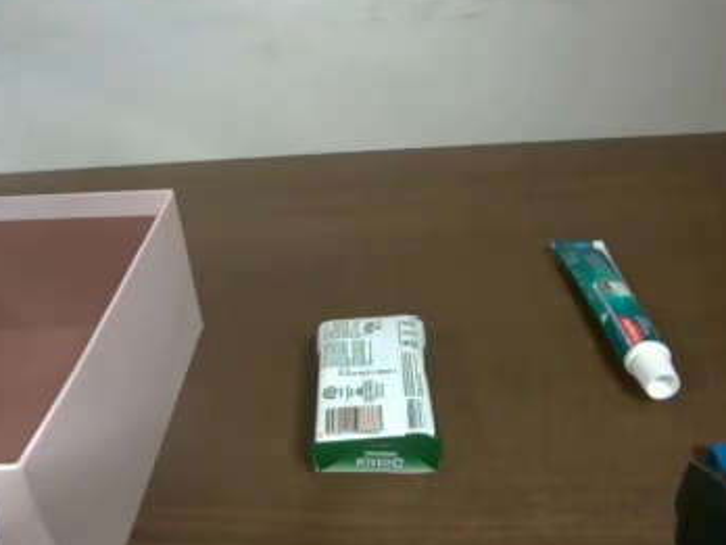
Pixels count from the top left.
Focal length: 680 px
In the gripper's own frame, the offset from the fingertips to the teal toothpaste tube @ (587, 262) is 6.4 inches to the right, 3.9 inches down and 11.9 inches forward.
